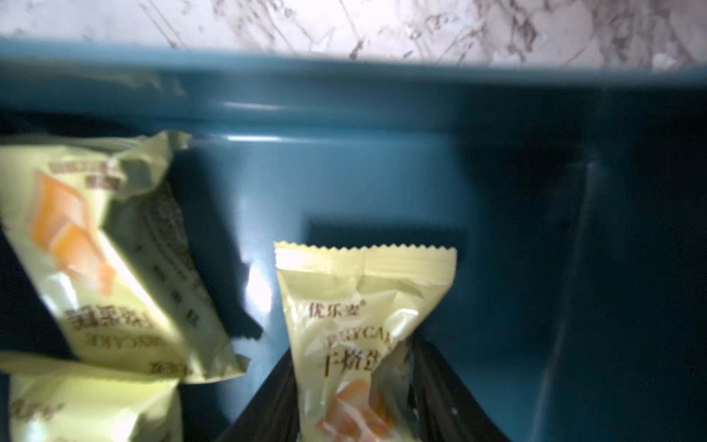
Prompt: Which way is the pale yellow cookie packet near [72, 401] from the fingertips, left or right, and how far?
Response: left 7.4 cm

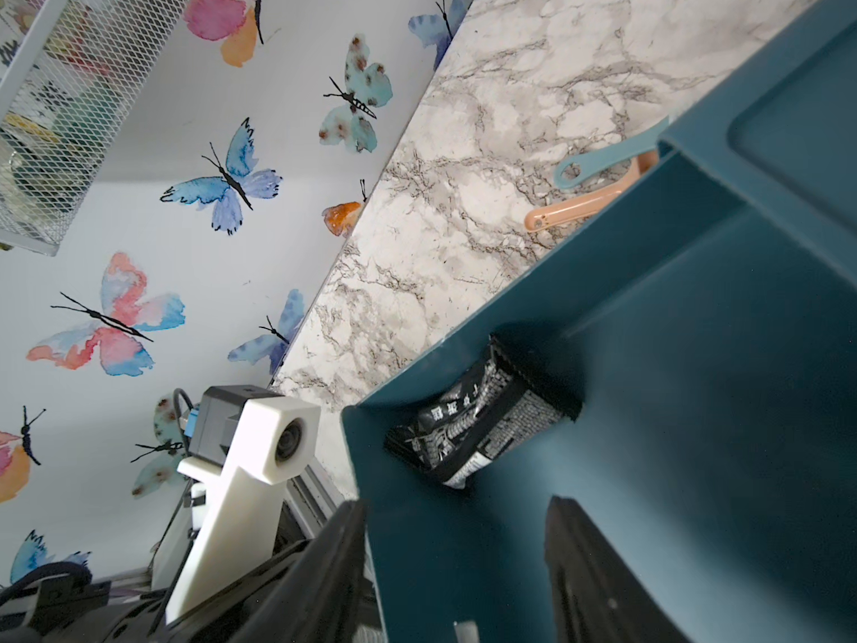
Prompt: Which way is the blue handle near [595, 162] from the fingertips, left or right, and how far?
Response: right 12.9 cm

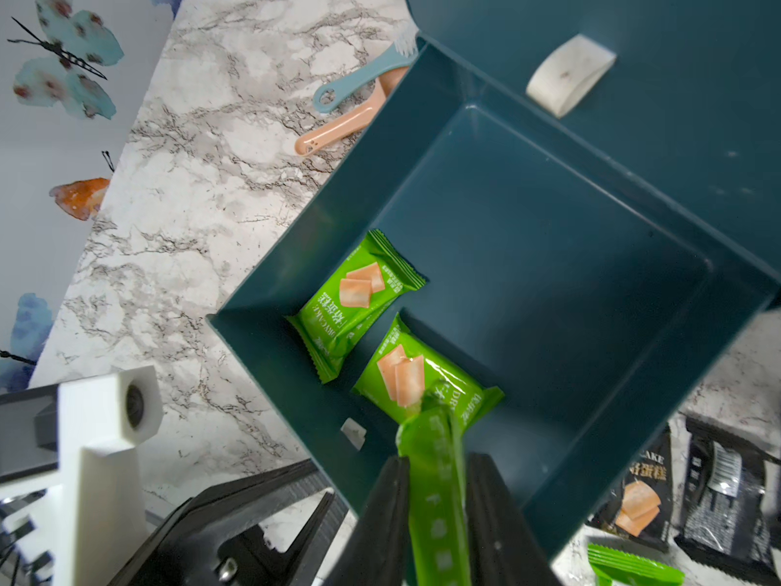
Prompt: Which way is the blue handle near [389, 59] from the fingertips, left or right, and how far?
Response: left 4.2 cm

